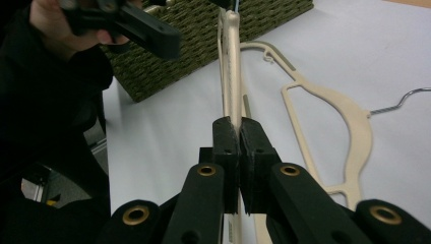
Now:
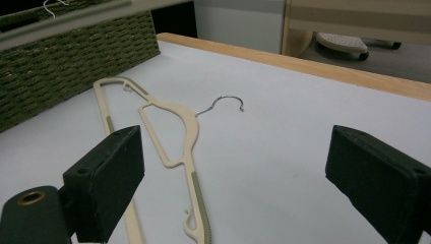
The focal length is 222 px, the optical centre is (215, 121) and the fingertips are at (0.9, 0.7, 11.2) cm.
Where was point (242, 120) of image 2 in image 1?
out of view
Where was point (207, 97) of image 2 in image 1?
[390, 85]
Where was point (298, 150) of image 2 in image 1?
out of view
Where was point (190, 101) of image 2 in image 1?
[359, 89]
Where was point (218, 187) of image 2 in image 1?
out of view
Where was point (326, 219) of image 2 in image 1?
out of view
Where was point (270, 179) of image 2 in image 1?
out of view
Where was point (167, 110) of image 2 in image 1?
[321, 98]
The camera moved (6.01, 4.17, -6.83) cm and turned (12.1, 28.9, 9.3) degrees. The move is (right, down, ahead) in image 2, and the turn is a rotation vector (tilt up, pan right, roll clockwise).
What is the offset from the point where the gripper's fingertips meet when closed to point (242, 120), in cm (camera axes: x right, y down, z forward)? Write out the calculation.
In image 1: out of view, so can't triangulate
Estimated depth ~ 32.2 cm
Right of the camera = (x - centre x) * depth / focal length = (242 - 215) * 32.2 / 222 = 3.9 cm
Down from the camera = (y - centre y) * depth / focal length = (120 - 121) * 32.2 / 222 = -0.1 cm
From the fingertips = (right, down, depth) - fingertips = (3.9, -0.1, 32.2) - (0.9, 0.7, 11.2) = (3.0, -0.8, 21.0) cm
If I closed now, would that point be between the fingertips? no
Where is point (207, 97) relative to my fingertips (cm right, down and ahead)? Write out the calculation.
In image 1: (390, 85)
Lens distortion: small
With the camera's turn undone = (390, 85) rotated by (-12.1, -28.9, -9.3) degrees = (248, 122)
Disparity in x = 248 - 207 = 41 px
Pixels from centre = 248 - 215 = 33 px
Depth = (focal length * move right - pixels from centre * move ahead) / disparity = (222 * 6.01 - 33 * (-6.83)) / 41 = (1334.22 - (-225.39)) / 41 = 1559.61 / 41 = 38.0 cm
Right of the camera ~ -1.2 cm
Down from the camera ~ -4.2 cm
From the fingertips = (right, down, depth) - fingertips = (-1.2, -4.2, 38.0) - (0.9, 0.7, 11.2) = (-2.1, -4.9, 26.8) cm
If I closed now, would that point be between the fingertips? no
